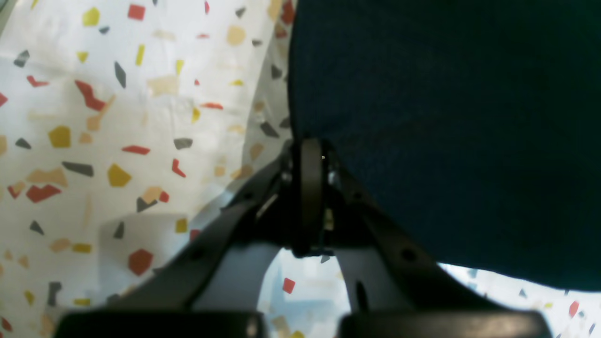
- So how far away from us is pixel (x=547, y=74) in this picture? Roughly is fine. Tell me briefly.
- Maybe 0.17 m.
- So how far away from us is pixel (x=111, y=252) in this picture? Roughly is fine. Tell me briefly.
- Maybe 0.15 m.
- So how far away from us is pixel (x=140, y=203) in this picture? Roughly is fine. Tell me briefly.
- Maybe 0.15 m.
